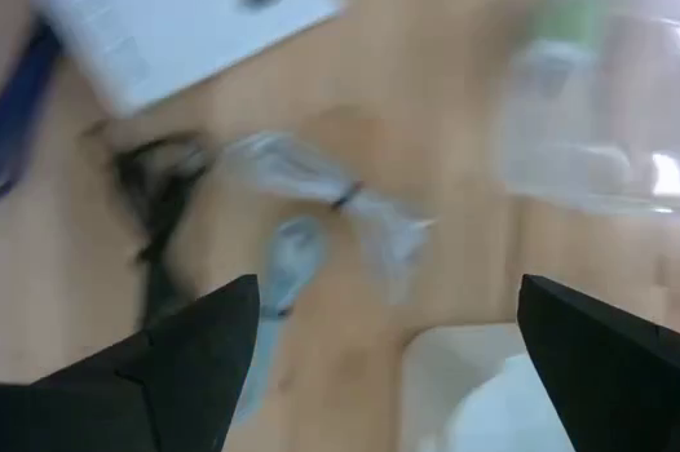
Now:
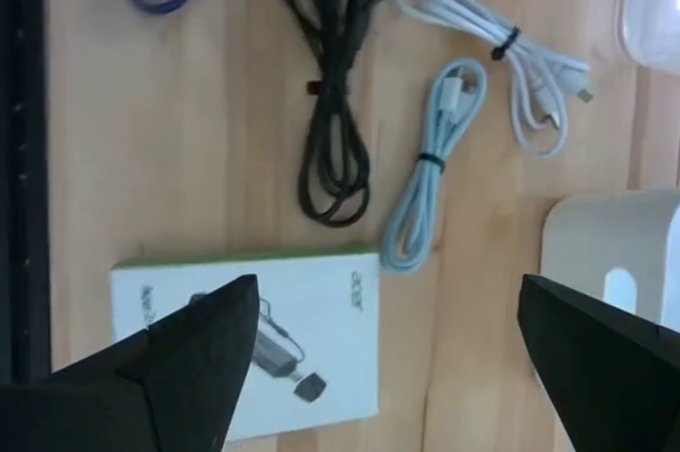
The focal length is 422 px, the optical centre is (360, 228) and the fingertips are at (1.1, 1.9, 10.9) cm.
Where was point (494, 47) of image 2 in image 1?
[330, 203]
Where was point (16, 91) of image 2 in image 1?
out of view
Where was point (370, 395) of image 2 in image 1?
out of view
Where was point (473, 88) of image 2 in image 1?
[310, 242]
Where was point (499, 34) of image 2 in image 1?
[334, 193]
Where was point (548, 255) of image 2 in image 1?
[409, 382]
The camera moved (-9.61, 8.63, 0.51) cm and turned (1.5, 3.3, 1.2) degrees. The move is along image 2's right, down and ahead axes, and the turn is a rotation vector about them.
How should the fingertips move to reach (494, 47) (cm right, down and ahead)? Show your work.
Same point in image 1: (330, 203)
Lens distortion: small
Without the rotation = (330, 203) rotated by (-1.5, -3.3, -1.2) degrees = (305, 215)
Parallax in x = 305 − 494 = -189 px
Pixels from centre = 305 − 360 = -55 px
Depth = (focal length × move right − pixels from centre × move ahead) ÷ parallax = (422 × (-9.61) − (-55) × 0.51) ÷ (-189) = (-4055.42 − (-28.05)) ÷ (-189) = -4027.37 ÷ (-189) = 21.3 cm
Right of the camera = (x − centre x) × depth ÷ focal length = (494 − 360) × 21.3 ÷ 422 = 6.8 cm
Down from the camera = (y − centre y) × depth ÷ focal length = (47 − 228) × 21.3 ÷ 422 = -9.1 cm
Offset = (right, down, depth) − fingertips = (6.8, -9.1, 21.3) − (1.1, 1.9, 10.9) = (5.7, -11.0, 10.4) cm
Between the fingers? no
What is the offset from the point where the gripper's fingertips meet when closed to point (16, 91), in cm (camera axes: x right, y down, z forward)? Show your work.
Same point in image 1: out of view, so can't triangulate
Estimated depth ≈ 16.4 cm
Right of the camera ≈ -13.6 cm
Down from the camera ≈ -5.4 cm
Offset = (right, down, depth) − fingertips = (-13.6, -5.4, 16.4) − (1.1, 1.9, 10.9) = (-14.7, -7.3, 5.5) cm
Between the fingers? no
